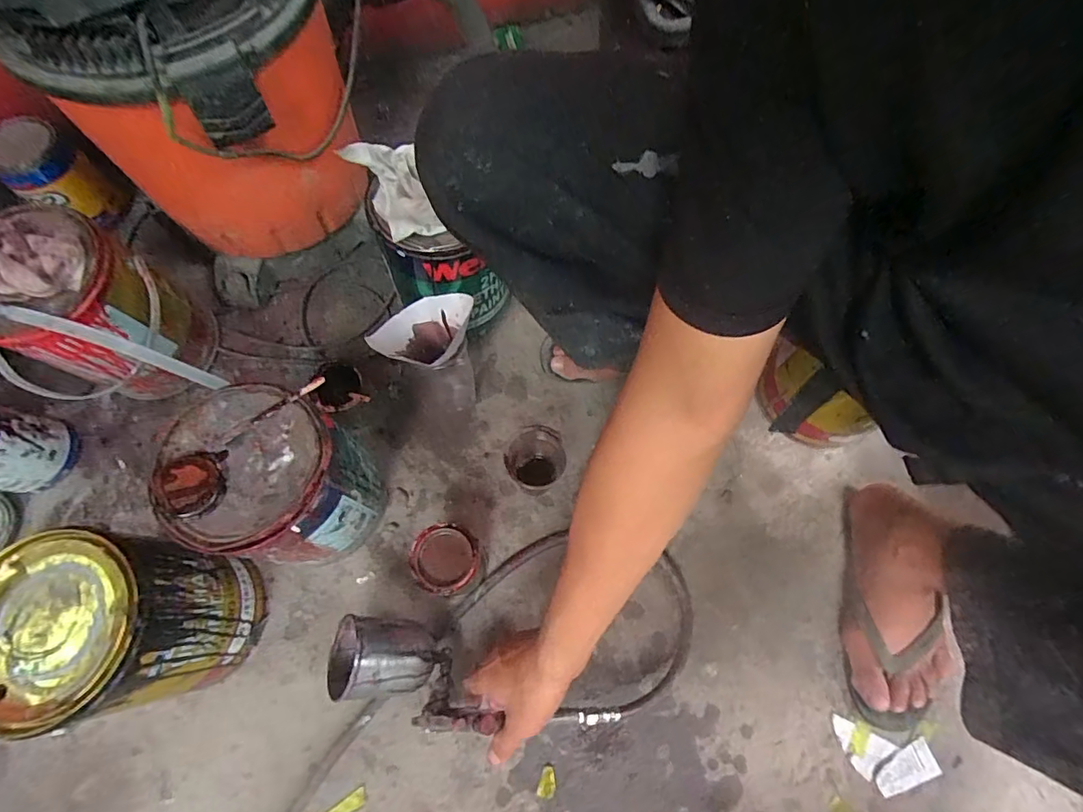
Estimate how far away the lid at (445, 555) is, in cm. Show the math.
Endpoints: (407, 560), (483, 560)
Physical size: about 8.0 cm
Size in the image = 483 - 407 = 76 px
Focal length: about 510 px
Distance = focal length * physical size / size in the image = 510 * 8.0 / 76 = 53.7 cm
